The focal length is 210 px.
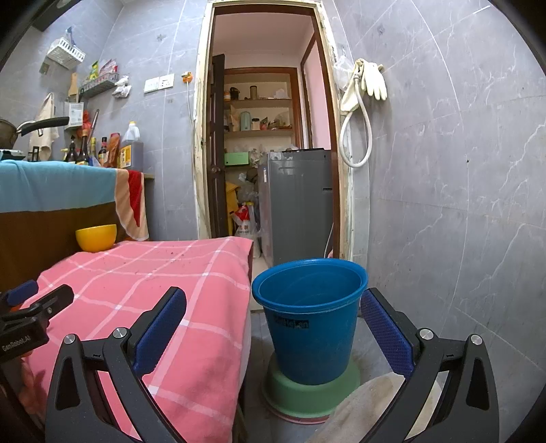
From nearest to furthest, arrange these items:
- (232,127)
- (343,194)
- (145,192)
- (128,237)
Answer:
(128,237)
(145,192)
(343,194)
(232,127)

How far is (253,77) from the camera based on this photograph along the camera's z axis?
1.96m

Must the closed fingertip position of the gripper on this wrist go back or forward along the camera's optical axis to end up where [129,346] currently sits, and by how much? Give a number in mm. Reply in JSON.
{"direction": "back", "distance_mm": 73}

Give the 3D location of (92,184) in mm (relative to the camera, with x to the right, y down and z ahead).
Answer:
(-516, -123, 436)

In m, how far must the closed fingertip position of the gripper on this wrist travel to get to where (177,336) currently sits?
0.14

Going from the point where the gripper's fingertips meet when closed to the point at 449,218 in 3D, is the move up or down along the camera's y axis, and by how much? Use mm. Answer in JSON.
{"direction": "up", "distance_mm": 64}

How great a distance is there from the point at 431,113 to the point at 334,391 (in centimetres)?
88.1

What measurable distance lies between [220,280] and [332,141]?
3.272 feet

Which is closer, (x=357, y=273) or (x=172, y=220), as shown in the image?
(x=357, y=273)

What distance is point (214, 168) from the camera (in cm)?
165.8

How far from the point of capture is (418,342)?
58 mm

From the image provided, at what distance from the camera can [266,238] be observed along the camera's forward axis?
5.115ft

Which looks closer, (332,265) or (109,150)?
(332,265)

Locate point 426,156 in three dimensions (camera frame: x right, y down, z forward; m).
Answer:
(0.530, -0.240, 0.540)

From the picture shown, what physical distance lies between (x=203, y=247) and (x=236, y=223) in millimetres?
1392

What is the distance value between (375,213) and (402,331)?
3.229 ft

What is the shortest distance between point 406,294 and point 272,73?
2.43m

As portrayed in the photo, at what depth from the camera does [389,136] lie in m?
0.73

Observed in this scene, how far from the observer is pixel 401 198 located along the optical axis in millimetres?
718

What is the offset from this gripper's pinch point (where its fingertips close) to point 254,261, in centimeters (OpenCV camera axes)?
(-14.0, 25.6, 162.8)

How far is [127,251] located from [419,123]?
0.99 m

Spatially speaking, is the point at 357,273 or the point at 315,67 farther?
the point at 315,67

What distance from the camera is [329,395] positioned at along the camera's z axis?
15.64 inches

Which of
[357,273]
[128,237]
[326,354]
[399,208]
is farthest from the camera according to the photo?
[399,208]

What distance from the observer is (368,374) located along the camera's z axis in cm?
53.4

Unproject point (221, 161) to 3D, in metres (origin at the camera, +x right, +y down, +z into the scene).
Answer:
(-0.416, -0.558, 1.670)

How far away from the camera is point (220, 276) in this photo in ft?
0.99
